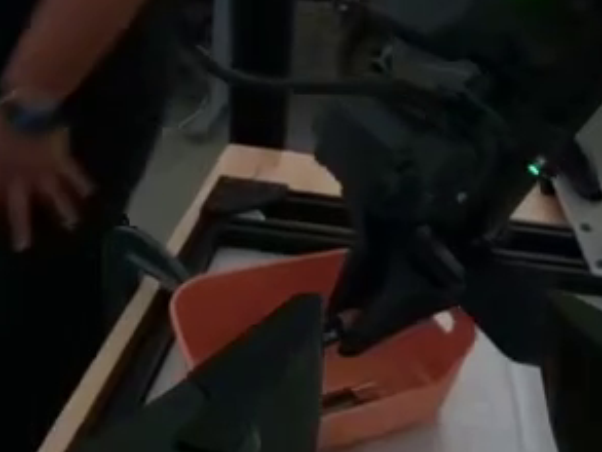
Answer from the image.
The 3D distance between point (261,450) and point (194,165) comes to 2.400 meters.
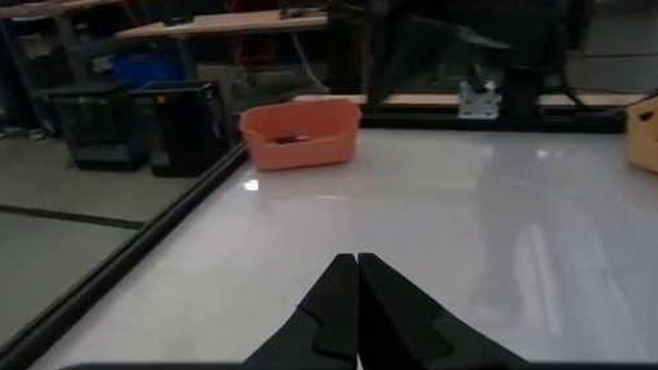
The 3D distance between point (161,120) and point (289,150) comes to 2.107 meters.
